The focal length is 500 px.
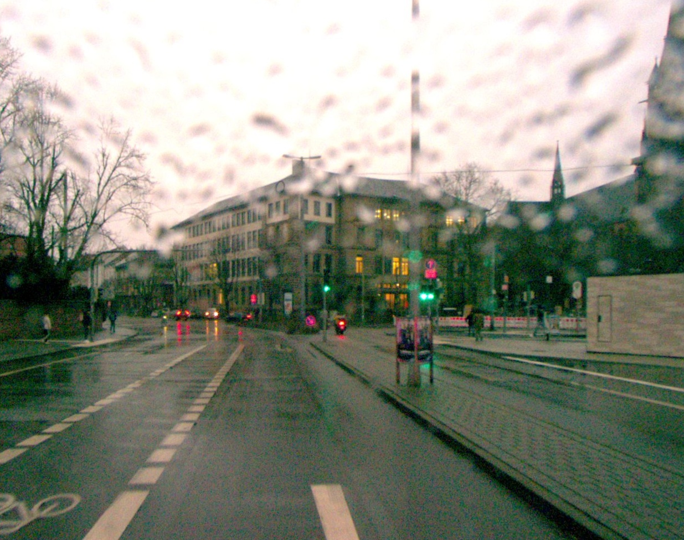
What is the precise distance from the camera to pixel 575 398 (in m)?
10.1

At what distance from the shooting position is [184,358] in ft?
57.8

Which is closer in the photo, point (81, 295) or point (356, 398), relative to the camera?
point (356, 398)

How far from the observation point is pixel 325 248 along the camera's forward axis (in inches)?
3110

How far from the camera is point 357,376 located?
11.7 meters

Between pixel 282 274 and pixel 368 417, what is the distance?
227 ft

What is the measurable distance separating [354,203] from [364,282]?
17886mm

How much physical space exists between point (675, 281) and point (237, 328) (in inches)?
1286

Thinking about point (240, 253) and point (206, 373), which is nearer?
point (206, 373)

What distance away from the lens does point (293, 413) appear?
8075mm

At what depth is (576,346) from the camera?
23771 millimetres

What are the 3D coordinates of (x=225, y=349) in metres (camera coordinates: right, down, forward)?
(-5.23, 3.47, 21.19)

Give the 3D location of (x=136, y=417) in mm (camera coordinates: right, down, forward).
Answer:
(-3465, 2434, 7761)

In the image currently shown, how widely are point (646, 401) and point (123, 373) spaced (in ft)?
56.3

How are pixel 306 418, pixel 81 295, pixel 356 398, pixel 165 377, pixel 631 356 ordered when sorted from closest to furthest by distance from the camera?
pixel 306 418 < pixel 356 398 < pixel 165 377 < pixel 631 356 < pixel 81 295

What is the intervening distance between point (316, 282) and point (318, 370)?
6205cm

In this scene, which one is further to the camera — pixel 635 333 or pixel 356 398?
pixel 635 333

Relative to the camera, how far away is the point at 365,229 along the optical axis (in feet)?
268

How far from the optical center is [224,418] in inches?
303

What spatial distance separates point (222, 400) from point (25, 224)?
3129 centimetres

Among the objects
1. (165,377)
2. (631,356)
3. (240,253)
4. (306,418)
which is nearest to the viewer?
(306,418)

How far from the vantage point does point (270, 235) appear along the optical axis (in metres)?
79.7

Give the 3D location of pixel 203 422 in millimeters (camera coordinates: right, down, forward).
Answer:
(-2186, 2356, 7370)
